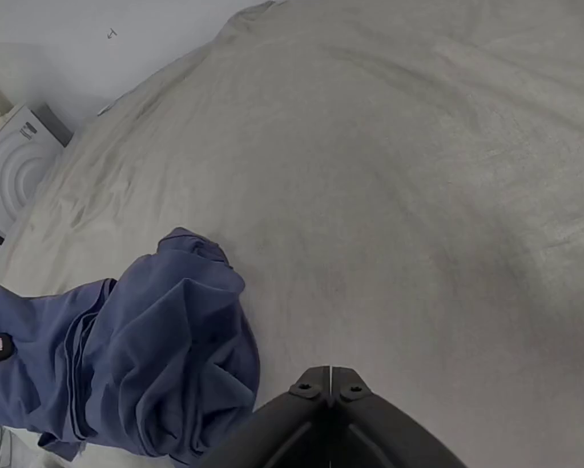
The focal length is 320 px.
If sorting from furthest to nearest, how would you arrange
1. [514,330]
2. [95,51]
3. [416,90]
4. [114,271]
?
[95,51] > [114,271] > [416,90] > [514,330]

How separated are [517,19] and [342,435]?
0.46 metres

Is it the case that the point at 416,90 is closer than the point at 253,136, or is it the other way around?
the point at 416,90

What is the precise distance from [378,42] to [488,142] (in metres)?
0.26

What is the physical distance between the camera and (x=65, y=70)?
1.16 m

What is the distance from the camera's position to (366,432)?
68 mm

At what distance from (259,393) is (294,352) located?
36 millimetres

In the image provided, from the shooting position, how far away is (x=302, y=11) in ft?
2.15

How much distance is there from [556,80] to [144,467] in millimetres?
481

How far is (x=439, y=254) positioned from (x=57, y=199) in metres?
0.88

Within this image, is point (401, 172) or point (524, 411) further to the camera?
point (401, 172)

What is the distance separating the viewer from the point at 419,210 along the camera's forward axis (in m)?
0.21

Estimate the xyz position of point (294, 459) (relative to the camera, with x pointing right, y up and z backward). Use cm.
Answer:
(-0.1, -5.5, -6.7)

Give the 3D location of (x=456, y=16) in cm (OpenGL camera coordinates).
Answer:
(21.5, 29.6, -33.5)

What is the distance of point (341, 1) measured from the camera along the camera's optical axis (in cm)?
59.2

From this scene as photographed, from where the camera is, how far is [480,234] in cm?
18.1

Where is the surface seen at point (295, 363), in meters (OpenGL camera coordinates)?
(0.001, -0.082, -0.194)

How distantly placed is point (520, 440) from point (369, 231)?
0.16m

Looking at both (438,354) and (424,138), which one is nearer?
(438,354)

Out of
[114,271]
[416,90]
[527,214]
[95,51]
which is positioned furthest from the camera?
[95,51]

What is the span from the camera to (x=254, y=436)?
0.07m

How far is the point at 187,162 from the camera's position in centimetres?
42.2

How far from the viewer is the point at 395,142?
0.860 feet
